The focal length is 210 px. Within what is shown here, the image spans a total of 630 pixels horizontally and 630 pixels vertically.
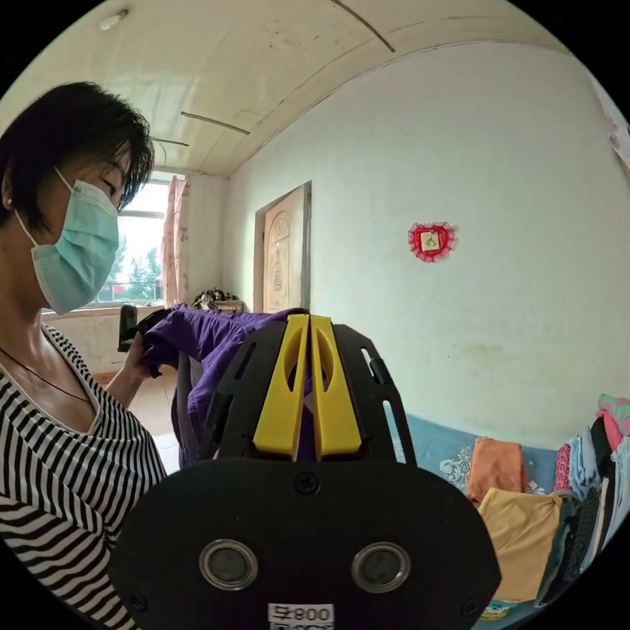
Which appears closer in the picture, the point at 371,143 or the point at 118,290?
the point at 371,143

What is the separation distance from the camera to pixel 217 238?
2.555m

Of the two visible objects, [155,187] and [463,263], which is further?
[155,187]

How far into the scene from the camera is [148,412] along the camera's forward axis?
1570 mm

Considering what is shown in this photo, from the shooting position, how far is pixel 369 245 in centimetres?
121.7

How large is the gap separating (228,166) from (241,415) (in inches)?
120.54

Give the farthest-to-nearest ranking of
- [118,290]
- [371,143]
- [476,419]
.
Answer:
[118,290]
[371,143]
[476,419]

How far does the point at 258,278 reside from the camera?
6.979ft

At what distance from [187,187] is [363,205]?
7.447ft

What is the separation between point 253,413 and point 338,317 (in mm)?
1370

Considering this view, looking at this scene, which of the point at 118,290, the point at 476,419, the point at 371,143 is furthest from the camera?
the point at 118,290

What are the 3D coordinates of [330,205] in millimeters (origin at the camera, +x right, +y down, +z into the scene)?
(115, -770, 1378)

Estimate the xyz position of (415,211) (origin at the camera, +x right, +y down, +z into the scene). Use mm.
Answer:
(551, -560, 998)

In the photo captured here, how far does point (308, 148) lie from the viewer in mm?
1454

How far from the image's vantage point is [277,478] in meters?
0.044

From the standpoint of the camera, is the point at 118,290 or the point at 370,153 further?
the point at 118,290

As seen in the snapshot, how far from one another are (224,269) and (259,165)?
1.375 m

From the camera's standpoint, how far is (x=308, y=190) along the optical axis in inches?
58.96

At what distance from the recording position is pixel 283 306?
74.97 inches

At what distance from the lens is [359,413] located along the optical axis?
0.067 m

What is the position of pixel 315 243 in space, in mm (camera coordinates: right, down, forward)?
(2, -529, 1511)

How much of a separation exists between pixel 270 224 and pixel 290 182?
453mm

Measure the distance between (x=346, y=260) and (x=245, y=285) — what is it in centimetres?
134.5
